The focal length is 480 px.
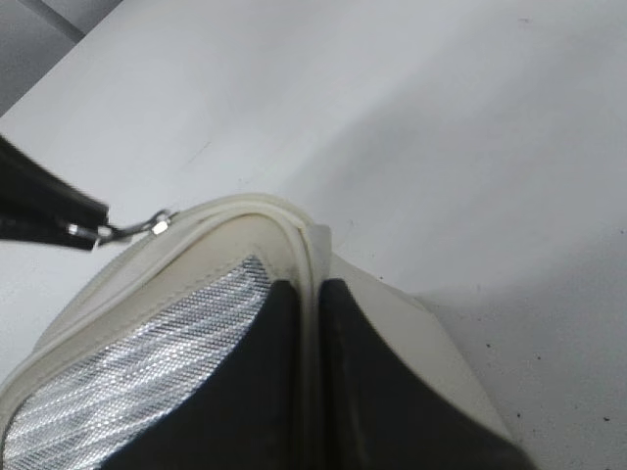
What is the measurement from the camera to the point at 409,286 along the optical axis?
0.749 ft

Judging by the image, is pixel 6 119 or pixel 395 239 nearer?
pixel 395 239

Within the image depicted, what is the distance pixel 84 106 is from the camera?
425 mm

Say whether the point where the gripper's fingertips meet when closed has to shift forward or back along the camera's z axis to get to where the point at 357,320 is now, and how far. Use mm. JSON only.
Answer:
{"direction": "back", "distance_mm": 26}

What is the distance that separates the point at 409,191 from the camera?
0.24m

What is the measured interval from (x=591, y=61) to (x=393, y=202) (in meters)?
0.11

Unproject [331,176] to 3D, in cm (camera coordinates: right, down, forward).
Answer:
(0.9, -2.3, 27.1)

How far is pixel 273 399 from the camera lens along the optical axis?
7.1 centimetres

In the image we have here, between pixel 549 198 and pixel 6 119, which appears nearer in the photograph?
pixel 549 198

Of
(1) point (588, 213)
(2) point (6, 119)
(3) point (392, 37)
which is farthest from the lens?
(2) point (6, 119)

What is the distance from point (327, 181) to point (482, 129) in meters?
0.09

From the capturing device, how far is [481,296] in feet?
0.69

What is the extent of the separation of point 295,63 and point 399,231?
143 millimetres

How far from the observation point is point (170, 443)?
0.06 metres

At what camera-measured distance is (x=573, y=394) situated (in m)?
0.18

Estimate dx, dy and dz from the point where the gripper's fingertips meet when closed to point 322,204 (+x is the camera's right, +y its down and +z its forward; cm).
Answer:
(0.5, -3.3, 14.6)

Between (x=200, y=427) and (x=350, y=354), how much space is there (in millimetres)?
29

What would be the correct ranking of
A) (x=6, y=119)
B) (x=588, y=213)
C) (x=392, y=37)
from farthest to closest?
1. (x=6, y=119)
2. (x=392, y=37)
3. (x=588, y=213)

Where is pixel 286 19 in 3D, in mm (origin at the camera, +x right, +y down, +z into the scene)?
(-20, -137, 333)

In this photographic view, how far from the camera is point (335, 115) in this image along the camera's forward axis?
0.28 metres

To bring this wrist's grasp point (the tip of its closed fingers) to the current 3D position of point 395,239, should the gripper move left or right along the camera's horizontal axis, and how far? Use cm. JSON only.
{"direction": "right", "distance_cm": 4.1}

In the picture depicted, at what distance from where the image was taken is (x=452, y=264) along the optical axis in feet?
0.73

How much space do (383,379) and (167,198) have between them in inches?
11.11

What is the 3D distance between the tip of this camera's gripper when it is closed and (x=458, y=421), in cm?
6.0

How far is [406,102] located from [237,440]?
23.0 centimetres

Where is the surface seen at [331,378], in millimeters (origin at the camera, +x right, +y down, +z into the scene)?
(3, 26, 79)

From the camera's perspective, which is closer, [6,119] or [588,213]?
[588,213]
